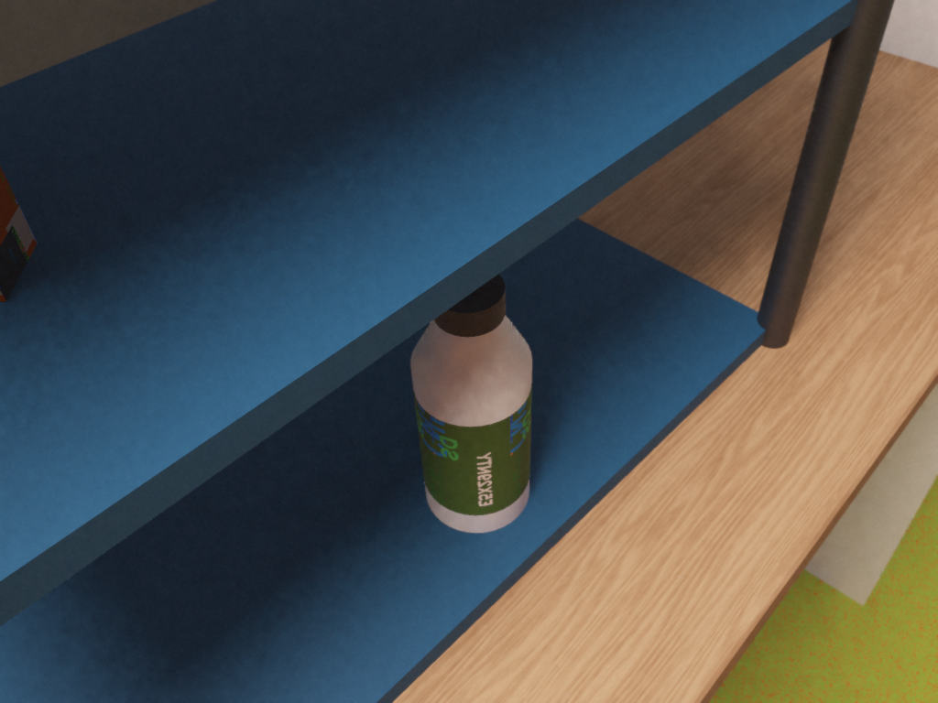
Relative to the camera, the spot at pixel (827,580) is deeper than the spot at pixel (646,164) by 920 millimeters.
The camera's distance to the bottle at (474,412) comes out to 370 millimeters.
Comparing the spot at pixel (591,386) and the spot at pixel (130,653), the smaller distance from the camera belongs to the spot at pixel (130,653).
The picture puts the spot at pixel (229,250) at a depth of 274 millimeters.
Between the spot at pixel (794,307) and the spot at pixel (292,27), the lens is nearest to the spot at pixel (292,27).
